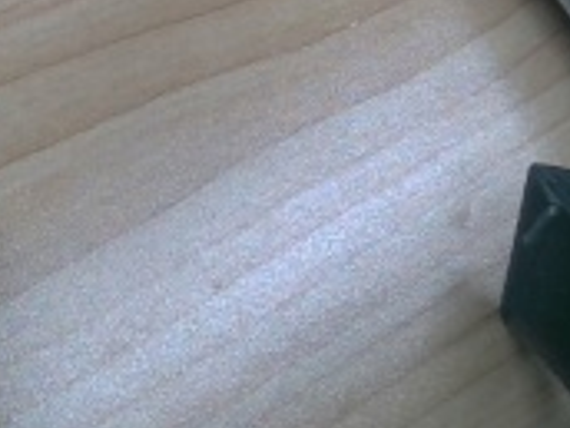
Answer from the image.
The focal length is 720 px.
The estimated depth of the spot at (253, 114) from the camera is 4.6 inches.
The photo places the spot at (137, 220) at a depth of 4.2 inches.
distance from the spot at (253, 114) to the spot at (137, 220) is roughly 1.0 inches
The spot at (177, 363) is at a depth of 3.9 inches.
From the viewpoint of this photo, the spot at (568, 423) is 4.1 inches away.
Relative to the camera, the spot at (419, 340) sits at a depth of 4.1 inches.
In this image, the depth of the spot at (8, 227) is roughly 4.0 inches.
